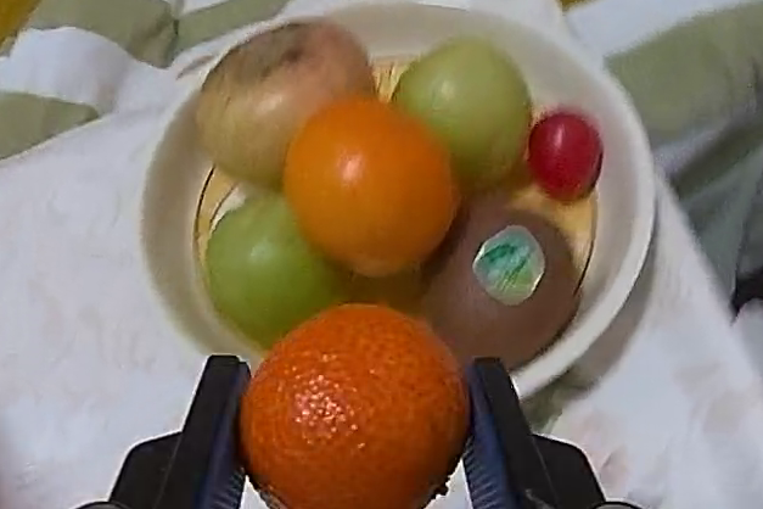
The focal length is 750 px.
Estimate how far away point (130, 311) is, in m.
0.30
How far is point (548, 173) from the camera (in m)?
0.28
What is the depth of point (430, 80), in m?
0.28
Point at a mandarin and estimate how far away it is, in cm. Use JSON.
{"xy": [358, 408], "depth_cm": 9.8}
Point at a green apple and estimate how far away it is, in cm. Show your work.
Pixel: (466, 90)
Edge pixels: (427, 53), (517, 158)
Size in the image = √((517 - 427)² + (158 - 53)²) = 138 px
Real size ≈ 5.2 cm
Distance = focal length · real size / size in the image = 750 · 5.2 / 138 = 28.3 cm
